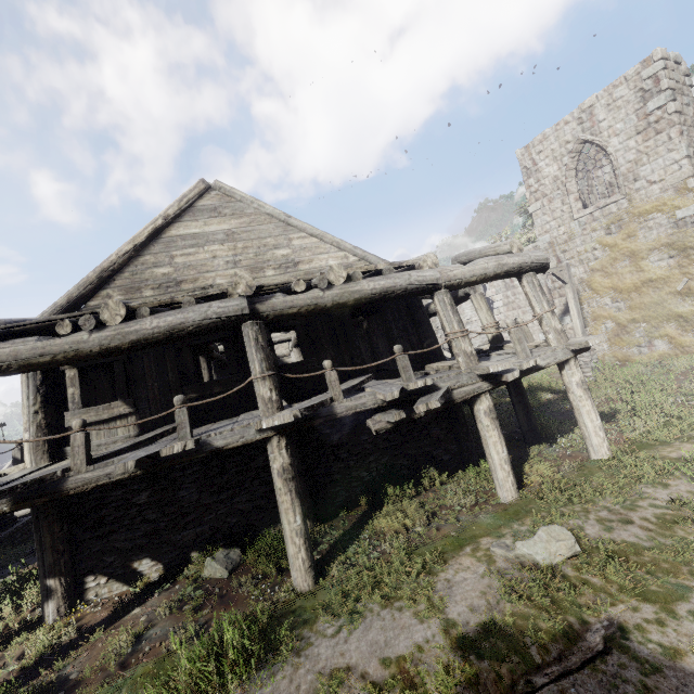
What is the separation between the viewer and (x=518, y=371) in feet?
22.1

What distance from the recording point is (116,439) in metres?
7.48

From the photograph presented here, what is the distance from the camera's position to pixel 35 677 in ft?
17.2

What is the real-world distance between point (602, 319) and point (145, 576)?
749 inches

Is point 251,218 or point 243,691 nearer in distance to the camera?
point 243,691

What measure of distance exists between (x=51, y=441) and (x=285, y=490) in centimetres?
518

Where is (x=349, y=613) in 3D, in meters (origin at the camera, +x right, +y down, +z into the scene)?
(0.04, 3.61, 4.71)

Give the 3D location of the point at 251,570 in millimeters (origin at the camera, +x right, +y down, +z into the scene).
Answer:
(-1870, 4363, 6762)

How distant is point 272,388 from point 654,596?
5710mm

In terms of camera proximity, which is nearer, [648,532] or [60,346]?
[648,532]

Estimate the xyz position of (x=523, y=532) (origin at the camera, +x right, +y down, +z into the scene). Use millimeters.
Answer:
(2841, 2998, 5594)

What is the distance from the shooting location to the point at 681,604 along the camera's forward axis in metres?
3.72

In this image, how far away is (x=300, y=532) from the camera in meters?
5.85

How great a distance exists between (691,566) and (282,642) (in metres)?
5.07

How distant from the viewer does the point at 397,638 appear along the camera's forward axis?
413 cm

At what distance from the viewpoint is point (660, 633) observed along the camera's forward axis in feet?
11.4

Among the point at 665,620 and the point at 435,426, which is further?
the point at 435,426

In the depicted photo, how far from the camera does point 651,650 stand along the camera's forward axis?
131 inches

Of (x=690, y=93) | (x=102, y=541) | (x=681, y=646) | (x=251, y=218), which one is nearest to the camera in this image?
(x=681, y=646)

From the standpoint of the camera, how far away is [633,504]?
5.61m

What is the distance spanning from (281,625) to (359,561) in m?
1.80

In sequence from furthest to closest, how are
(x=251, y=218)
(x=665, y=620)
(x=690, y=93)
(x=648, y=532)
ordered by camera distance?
(x=690, y=93) → (x=251, y=218) → (x=648, y=532) → (x=665, y=620)

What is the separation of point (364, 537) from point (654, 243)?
15690 mm
